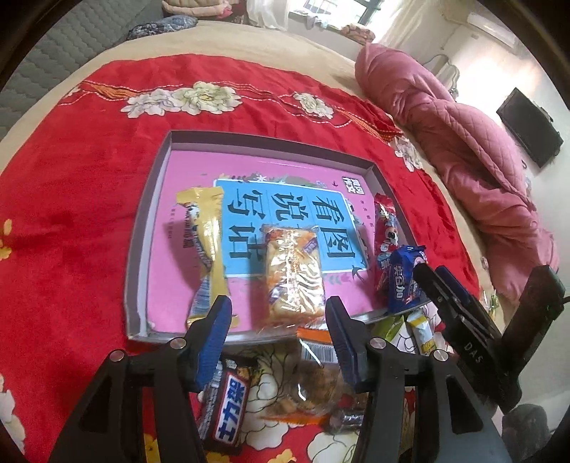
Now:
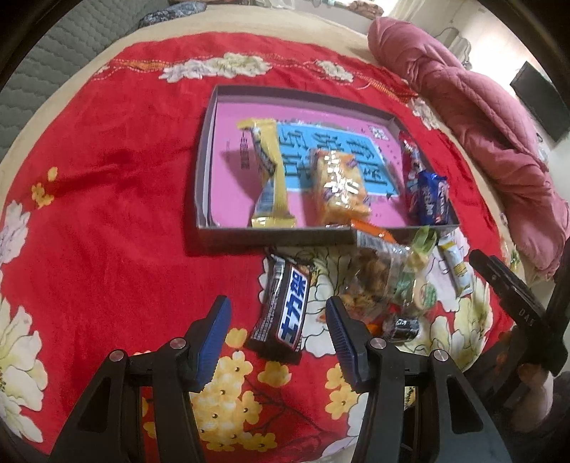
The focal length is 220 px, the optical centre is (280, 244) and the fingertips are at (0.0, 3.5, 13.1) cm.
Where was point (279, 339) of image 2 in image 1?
[217, 439]
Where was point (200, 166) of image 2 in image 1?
[134, 251]
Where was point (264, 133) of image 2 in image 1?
[206, 211]
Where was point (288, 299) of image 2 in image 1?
[225, 406]
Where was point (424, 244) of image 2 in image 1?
[390, 328]
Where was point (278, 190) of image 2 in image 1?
[216, 289]
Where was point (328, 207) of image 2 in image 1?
[273, 311]
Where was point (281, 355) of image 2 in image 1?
[221, 450]
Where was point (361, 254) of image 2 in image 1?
[304, 366]
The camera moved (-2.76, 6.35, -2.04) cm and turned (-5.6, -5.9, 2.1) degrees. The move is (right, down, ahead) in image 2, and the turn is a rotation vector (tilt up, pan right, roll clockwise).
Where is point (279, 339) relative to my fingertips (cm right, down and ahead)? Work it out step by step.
Same point in image 1: (217, 439)
Lens distortion: too large to triangulate
Depth by eye ≈ 14.4 cm
Right of the camera ≈ -0.1 cm
Down from the camera ≈ 6.7 cm
From the fingertips = (right, down, depth) − fingertips = (-0.1, 6.7, 14.4) − (0.0, 3.5, 13.1) = (-0.1, 3.2, 1.3) cm
If I closed now, would that point be between the fingertips? no
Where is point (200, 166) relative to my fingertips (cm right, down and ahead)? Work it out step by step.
Same point in image 1: (134, 251)
Lens distortion: too large to triangulate
Depth by eye ≈ 16.9 cm
Right of the camera ≈ -6.8 cm
Down from the camera ≈ -6.5 cm
From the fingertips = (right, down, depth) − fingertips = (-6.8, -6.5, 16.9) − (0.0, 3.5, 13.1) = (-6.8, -10.0, 3.8) cm
If I closed now, would that point be between the fingertips? no
